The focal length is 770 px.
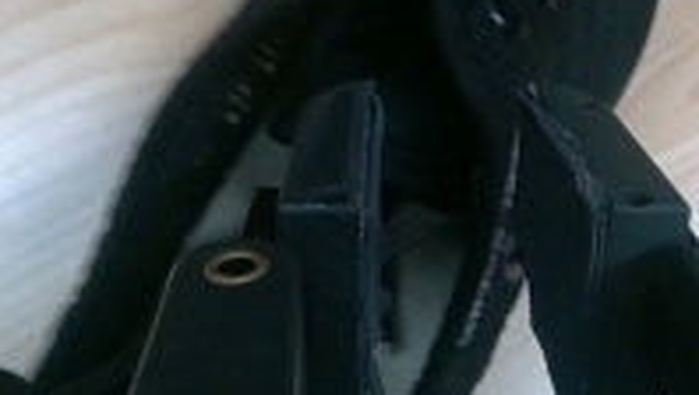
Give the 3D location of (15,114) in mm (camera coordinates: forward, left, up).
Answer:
(220, 95, 24)

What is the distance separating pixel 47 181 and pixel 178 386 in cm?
17.0

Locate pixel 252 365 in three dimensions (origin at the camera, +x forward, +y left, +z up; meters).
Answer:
(0.064, 0.008, -0.013)

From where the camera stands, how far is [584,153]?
8.7 cm

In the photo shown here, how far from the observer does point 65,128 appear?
8.65 inches

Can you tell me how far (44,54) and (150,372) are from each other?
0.612 ft

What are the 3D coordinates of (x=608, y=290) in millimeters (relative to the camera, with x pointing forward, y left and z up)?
(79, -27, -10)

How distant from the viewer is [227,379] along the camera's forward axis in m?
0.062

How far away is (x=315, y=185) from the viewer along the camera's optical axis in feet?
0.269

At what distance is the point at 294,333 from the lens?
0.067 m

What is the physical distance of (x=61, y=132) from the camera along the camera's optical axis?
220 mm

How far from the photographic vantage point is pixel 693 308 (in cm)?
7.0

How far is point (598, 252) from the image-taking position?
3.06 inches

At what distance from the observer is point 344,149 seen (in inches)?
3.50
